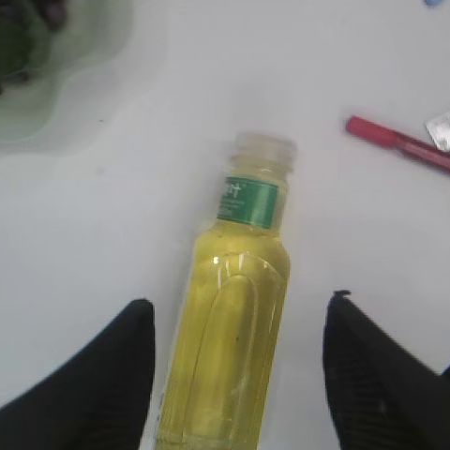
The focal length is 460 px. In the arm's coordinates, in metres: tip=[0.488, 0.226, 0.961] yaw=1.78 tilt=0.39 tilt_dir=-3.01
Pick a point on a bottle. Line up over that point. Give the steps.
Bottle: pixel (232, 327)
Going straight down, the gripper lands at: (228, 268)
Error right in the picture ~ 0.003 m
Error up in the picture ~ -0.034 m
Picture right, in the arm's axes = (cos(yaw), sin(yaw)) = (cos(1.78), sin(1.78)) = (-0.208, 0.978)
Picture up, in the arm's axes = (-sin(yaw), cos(yaw)) = (-0.978, -0.208)
Move = error right * picture right + error up * picture up = 0.003 * (-0.208, 0.978) + (-0.034) * (-0.978, -0.208) = (0.033, 0.010) m
New position = tip + move = (0.488, 0.226) + (0.033, 0.010) = (0.521, 0.236) m
Distance to move = sqrt(0.033**2 + 0.010**2) = 0.034 m
Lined up before the move (within 0.02 m)? 0.034 >= 0.02, so no
